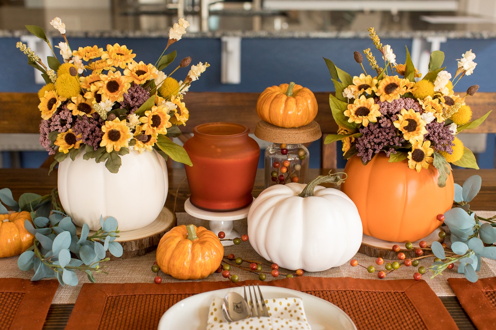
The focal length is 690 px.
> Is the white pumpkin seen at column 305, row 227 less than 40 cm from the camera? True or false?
false
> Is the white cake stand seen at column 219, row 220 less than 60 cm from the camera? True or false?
false
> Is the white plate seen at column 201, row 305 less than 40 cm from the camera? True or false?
false
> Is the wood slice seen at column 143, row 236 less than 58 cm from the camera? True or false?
false
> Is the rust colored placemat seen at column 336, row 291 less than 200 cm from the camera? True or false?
true
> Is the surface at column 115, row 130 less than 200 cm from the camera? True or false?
true
